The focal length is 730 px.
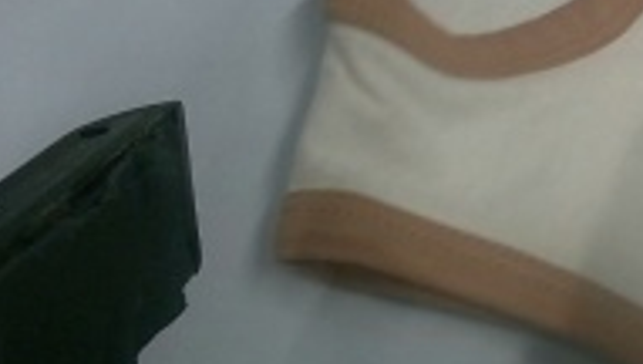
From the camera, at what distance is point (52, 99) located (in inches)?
5.95

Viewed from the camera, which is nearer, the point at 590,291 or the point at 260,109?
the point at 590,291

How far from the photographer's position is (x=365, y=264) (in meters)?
0.128

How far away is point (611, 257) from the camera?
5.16 inches

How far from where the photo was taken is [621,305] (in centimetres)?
12.6

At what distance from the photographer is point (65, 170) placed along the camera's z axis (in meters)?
0.079

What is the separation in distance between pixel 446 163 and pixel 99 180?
0.247 ft

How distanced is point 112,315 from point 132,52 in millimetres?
84

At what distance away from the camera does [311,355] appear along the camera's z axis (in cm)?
13.1

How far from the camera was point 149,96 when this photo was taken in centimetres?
15.0

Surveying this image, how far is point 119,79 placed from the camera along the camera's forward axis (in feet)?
0.497

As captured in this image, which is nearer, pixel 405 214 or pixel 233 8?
pixel 405 214

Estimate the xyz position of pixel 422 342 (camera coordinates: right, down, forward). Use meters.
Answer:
(0.018, 0.028, 0.130)

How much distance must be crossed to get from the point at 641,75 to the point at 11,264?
0.401 feet

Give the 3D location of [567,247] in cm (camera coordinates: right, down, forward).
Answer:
(4.6, 1.3, 13.2)

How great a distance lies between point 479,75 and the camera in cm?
14.6

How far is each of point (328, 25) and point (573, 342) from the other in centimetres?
7.9

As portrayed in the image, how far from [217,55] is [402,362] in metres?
0.070

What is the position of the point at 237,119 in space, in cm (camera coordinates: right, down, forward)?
(-1.5, -1.2, 14.7)
